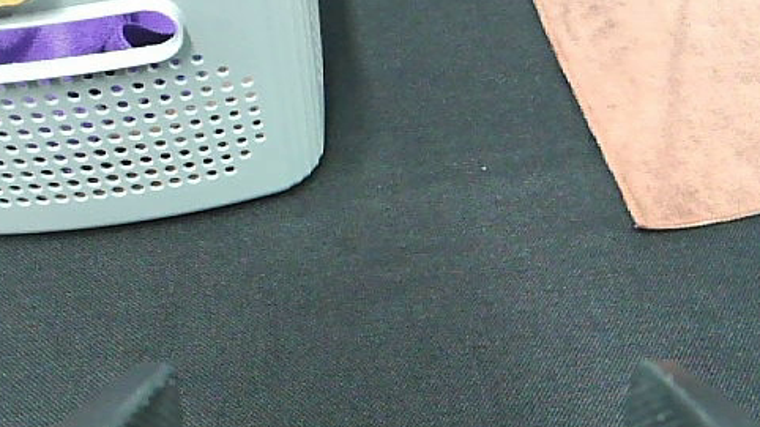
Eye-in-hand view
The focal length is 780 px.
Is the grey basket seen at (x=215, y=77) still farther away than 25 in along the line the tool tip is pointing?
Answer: no
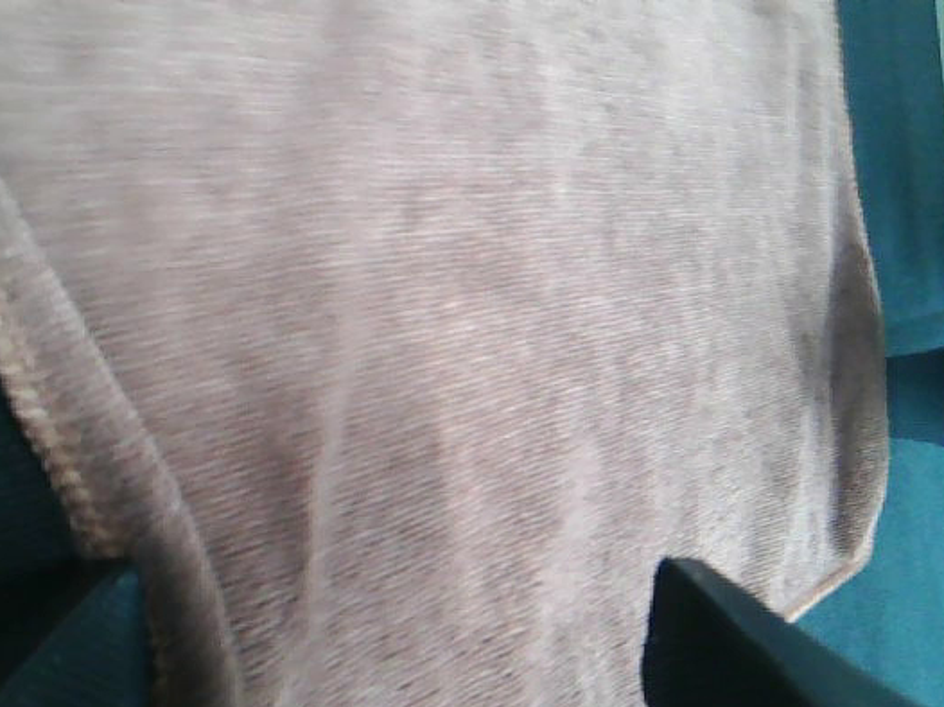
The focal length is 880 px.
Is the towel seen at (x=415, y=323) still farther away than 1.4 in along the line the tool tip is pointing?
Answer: yes
